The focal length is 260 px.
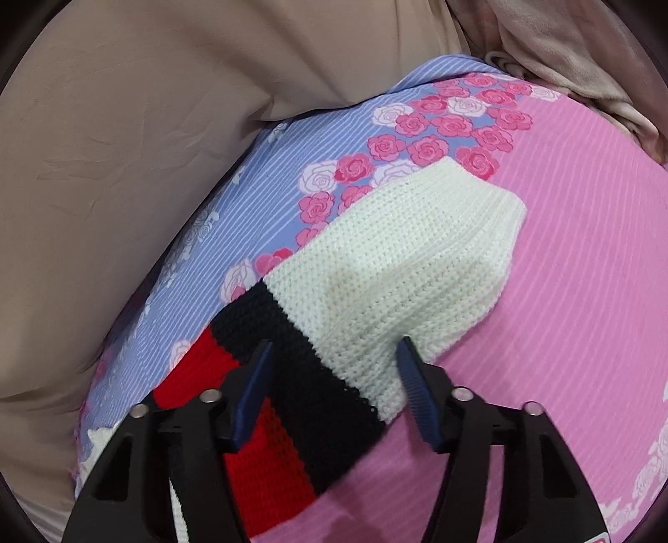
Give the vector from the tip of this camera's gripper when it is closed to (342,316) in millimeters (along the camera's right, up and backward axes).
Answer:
(3, 19, 20)

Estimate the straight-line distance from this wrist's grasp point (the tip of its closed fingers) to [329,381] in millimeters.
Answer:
29

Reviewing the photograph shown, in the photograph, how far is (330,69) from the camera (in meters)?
0.20

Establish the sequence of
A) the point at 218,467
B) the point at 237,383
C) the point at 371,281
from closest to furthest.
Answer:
the point at 218,467, the point at 237,383, the point at 371,281

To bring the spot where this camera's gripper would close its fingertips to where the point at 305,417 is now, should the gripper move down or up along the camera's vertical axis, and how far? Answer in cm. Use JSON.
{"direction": "down", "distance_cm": 2.6}

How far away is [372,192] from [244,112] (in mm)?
208

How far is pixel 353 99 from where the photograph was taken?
19.6 cm

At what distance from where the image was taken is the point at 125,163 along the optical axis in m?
0.19

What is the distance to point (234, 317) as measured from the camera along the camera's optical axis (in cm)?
13.8

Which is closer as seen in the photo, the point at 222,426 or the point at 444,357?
the point at 222,426

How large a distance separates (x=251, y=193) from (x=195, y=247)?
0.07 m

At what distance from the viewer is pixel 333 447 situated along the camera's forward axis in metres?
0.09

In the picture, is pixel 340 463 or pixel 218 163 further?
pixel 218 163

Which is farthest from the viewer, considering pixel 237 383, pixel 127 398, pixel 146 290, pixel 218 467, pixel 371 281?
pixel 146 290

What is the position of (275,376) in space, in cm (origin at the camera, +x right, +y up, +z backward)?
(-2.7, -4.7, -11.2)

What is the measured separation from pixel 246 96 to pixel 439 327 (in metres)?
0.29

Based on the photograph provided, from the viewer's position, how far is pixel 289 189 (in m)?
0.18

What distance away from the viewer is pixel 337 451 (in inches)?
3.67

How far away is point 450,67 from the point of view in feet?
0.55

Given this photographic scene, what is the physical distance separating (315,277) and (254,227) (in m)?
0.08

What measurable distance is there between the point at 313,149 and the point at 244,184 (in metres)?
0.07

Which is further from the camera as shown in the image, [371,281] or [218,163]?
[218,163]

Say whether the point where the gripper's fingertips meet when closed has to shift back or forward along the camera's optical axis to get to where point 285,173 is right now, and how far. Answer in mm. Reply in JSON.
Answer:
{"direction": "forward", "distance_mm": 59}

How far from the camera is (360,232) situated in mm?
124

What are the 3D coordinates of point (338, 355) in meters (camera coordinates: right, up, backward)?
(0.002, -0.033, -0.103)

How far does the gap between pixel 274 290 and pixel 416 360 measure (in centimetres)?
7.7

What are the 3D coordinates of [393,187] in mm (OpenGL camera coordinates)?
(31, 46, -129)
